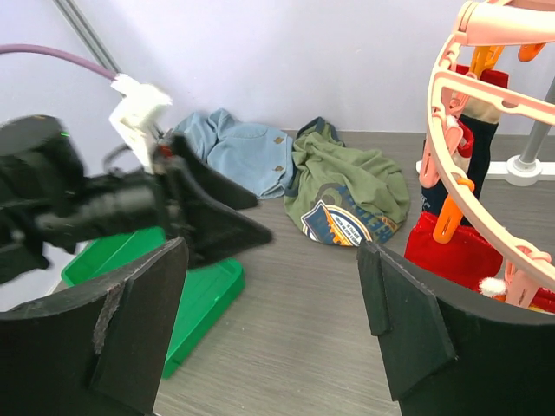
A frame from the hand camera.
Which side of the image centre has room free of the orange clip near (449, 217), left or right? Left
Measuring distance in pixels from the image's bottom edge, which of the orange clip near (449, 217) or the pink clip near (523, 288) is closer? The pink clip
If the photo were a map with north at the top, would the orange clip near (449, 217) be north of the pink clip near (523, 288)? Yes
